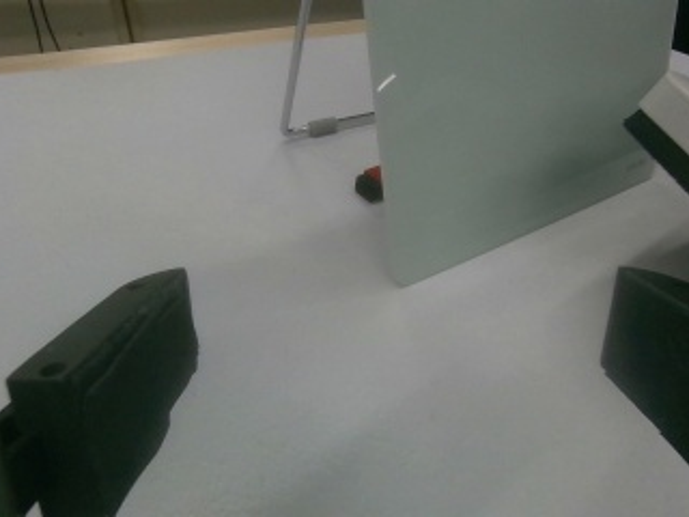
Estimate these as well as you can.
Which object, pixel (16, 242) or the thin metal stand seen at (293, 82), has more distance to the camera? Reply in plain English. The thin metal stand seen at (293, 82) is farther.
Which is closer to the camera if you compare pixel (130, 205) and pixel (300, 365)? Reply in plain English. pixel (300, 365)
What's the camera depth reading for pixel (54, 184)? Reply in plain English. Roughly 28.4 cm.
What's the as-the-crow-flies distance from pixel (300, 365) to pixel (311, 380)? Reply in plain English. Around 0.8 cm, point to point.
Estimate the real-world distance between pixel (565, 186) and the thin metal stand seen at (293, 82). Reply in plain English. Somewhere around 18.2 cm.
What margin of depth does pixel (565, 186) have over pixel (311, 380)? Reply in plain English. by 7.8 cm
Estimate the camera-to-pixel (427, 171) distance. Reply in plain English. It's 20.0 cm away.
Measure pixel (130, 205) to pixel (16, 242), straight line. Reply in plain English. They're about 5.8 cm apart.
